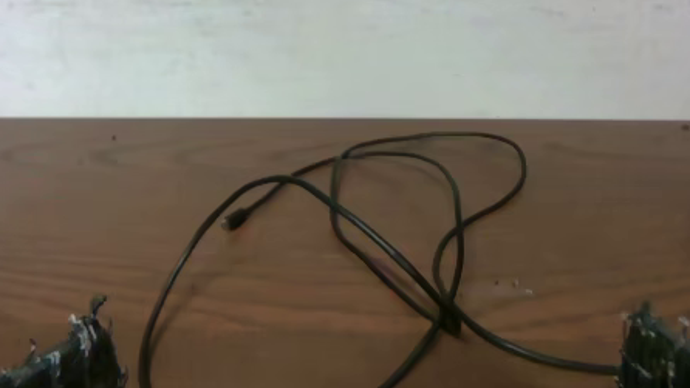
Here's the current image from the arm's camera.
From this vantage point, how far off is the spot at (161, 255)? Answer in centimeters. Just the number. 40
Checking: how far is the spot at (88, 173) from my camera right now? Answer in centimeters. Just the number. 53
distance camera the spot at (494, 115)
Answer in centimeters. Just the number. 61
Which is closer to where the photo was taken from, the spot at (291, 274) or the spot at (215, 51)? spot at (291, 274)
How long would a straight line from the spot at (0, 33) to the spot at (215, 51) be? Answer in centimeters. Just the number. 26
How long would a straight line from the spot at (291, 274) to the spot at (494, 115) be? Answer in centimeters. Just the number. 36
